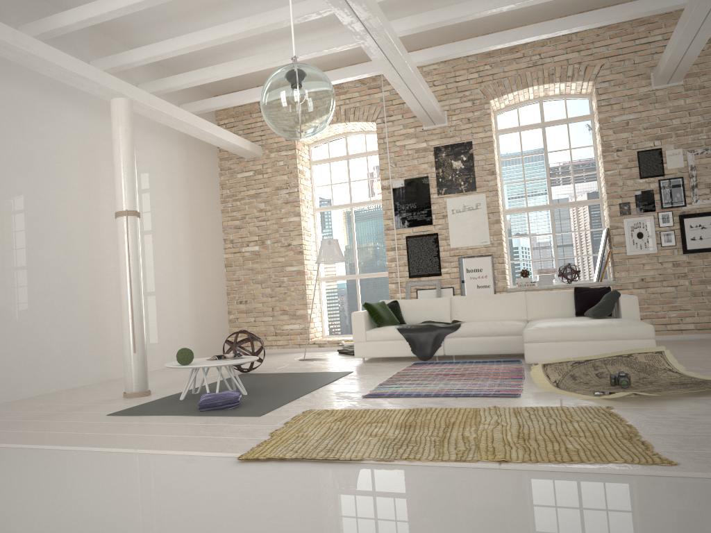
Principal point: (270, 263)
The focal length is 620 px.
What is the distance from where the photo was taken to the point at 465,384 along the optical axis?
18.5 feet

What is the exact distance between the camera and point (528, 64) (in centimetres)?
928

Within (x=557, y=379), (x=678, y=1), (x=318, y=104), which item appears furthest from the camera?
(x=678, y=1)

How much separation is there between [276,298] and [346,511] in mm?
8321

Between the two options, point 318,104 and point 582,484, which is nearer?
point 582,484

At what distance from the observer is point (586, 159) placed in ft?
31.3

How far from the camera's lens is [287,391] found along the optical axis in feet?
19.3

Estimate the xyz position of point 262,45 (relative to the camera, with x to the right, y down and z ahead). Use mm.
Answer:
(-112, -3316, 9417)

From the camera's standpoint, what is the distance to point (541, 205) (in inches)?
384

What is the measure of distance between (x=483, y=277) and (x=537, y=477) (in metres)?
6.96

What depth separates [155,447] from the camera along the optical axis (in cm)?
390

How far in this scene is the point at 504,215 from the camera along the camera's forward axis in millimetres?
9955

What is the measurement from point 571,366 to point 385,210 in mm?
5214

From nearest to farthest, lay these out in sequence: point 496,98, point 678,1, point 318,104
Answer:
point 318,104, point 678,1, point 496,98

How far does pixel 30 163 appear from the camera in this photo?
284 inches

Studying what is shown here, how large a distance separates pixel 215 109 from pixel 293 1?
8.33 ft

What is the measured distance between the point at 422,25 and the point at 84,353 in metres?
5.81

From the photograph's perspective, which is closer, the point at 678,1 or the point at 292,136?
the point at 292,136

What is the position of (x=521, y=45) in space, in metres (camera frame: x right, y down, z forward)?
(3.79, -3.29, 9.33)

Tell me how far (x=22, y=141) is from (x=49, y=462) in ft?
14.8

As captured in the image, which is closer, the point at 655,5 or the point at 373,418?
the point at 373,418

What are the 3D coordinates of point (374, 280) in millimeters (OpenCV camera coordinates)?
(1829, 305, 10843)

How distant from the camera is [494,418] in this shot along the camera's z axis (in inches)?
156
